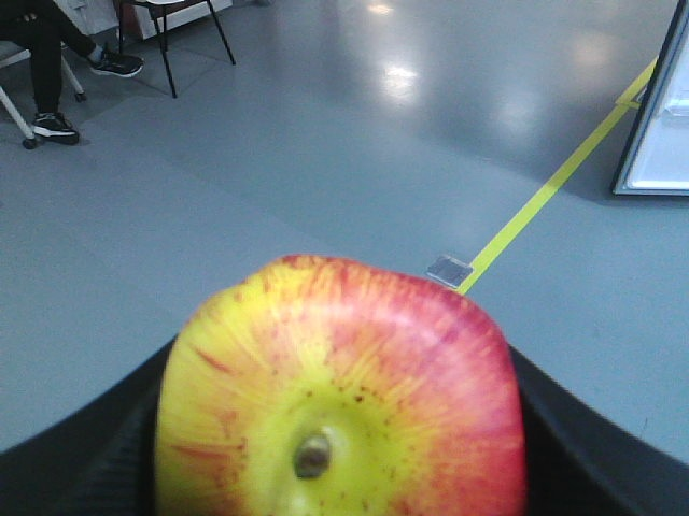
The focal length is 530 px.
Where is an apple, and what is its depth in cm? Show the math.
Position in the image: (336, 386)
Endpoints: (163, 385), (517, 385)
Size in pixels = 517 − 163 = 354 px
Actual size ≈ 5.9 cm
Distance = focal length × actual size / size in pixels = 530 × 5.9 / 354 = 8.8 cm
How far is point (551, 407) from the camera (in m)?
0.087
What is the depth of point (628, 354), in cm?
148.2
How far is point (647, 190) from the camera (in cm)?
190.4
